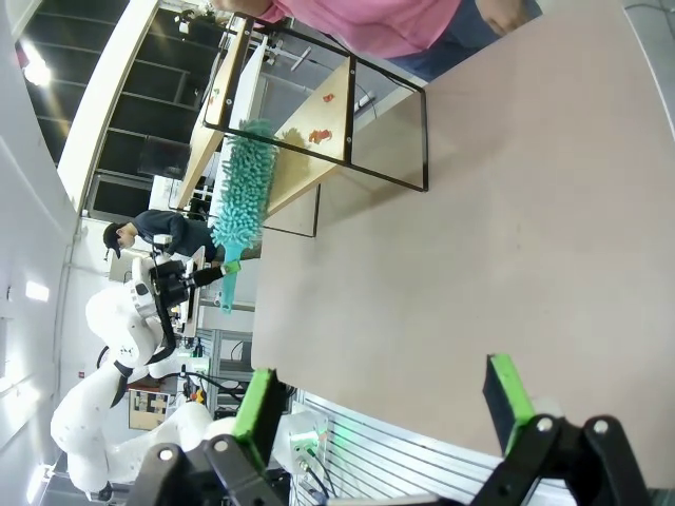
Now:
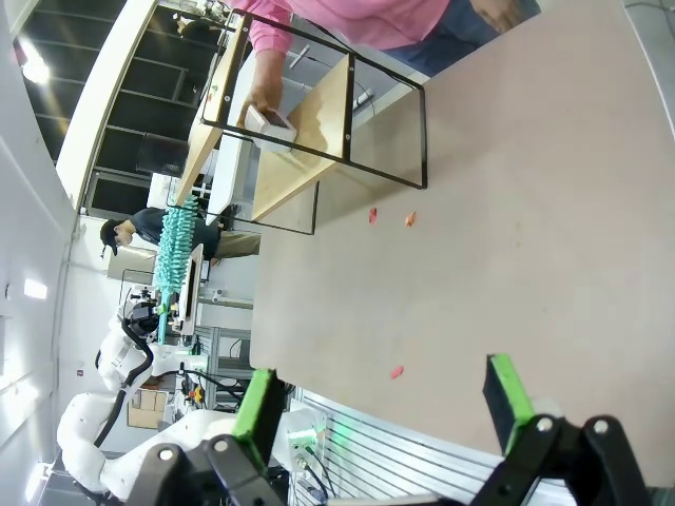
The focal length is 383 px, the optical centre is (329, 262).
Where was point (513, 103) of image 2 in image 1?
[513, 106]
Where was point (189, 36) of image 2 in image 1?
[190, 38]
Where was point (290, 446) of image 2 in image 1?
[292, 448]
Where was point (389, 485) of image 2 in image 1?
[389, 486]
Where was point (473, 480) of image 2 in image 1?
[472, 481]
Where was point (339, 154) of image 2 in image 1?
[340, 157]
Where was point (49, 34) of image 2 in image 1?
[50, 36]
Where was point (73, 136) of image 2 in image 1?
[74, 138]
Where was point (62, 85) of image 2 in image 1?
[64, 88]
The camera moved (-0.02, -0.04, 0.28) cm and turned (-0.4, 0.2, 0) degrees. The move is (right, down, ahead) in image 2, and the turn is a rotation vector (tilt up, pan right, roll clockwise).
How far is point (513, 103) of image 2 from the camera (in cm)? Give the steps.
Match in image 1: (513, 106)
Lens distortion: too large to triangulate
Depth by eye ≈ 45.9 cm
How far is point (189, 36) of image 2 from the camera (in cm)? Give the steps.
Match in image 1: (190, 38)
Lens distortion: too large to triangulate
Depth by eye ≈ 388.2 cm
